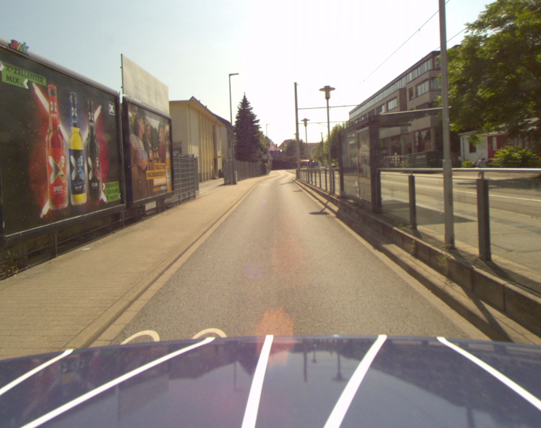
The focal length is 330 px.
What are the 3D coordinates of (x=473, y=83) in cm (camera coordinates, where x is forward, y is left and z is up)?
(2308, -1466, 941)

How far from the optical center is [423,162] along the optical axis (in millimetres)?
38724

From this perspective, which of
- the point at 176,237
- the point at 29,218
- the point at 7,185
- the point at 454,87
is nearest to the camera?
the point at 7,185

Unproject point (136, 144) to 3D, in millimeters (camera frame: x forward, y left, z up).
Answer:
(8814, 3609, 1867)

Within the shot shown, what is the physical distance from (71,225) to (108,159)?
1.99m

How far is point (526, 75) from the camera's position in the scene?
2220 centimetres

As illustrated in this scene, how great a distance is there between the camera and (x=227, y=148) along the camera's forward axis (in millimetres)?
52818

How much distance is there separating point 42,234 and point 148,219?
190 inches

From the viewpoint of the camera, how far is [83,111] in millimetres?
6349

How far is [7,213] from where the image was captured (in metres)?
4.61

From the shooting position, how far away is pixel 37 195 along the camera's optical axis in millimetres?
5172

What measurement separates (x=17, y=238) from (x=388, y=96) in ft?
231

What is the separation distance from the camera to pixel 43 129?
5.24 meters

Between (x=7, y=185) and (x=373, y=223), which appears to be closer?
(x=7, y=185)

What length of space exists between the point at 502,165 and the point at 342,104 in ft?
50.5

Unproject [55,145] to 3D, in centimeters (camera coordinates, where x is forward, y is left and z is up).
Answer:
(551, 363, 116)

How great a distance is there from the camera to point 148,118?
963 cm

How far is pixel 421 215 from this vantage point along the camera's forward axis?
7772mm

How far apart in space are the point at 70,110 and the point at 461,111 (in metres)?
21.5

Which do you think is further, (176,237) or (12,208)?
(176,237)

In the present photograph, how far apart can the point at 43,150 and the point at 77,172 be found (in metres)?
0.95

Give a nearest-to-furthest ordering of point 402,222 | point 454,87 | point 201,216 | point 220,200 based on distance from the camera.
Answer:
point 402,222 → point 201,216 → point 220,200 → point 454,87

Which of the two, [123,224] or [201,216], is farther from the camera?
[201,216]
